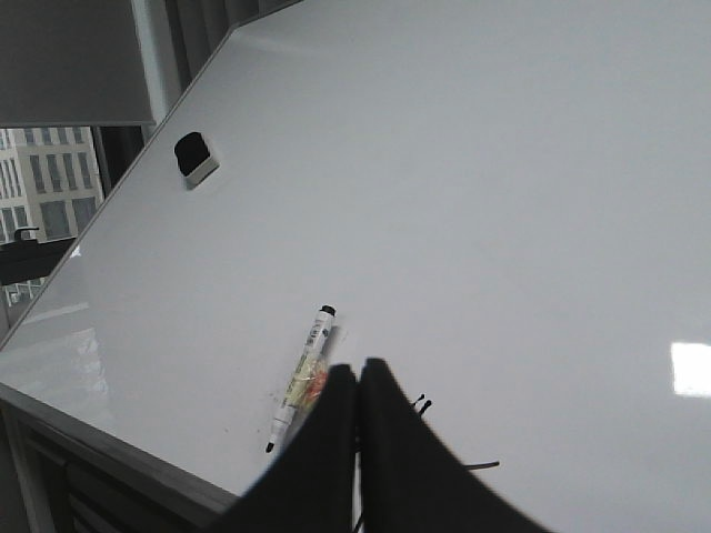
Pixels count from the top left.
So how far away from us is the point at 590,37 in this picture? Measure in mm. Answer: About 532 mm.
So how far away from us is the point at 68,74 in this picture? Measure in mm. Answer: About 1135 mm.
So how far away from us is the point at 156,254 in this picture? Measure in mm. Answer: About 772 mm.
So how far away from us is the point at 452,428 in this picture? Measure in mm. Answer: About 381 mm.
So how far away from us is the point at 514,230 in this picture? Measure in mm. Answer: About 449 mm.
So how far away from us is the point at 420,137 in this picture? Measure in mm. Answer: About 587 mm.
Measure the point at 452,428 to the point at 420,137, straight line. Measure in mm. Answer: About 323 mm.
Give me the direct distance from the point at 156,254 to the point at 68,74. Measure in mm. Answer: About 608 mm.
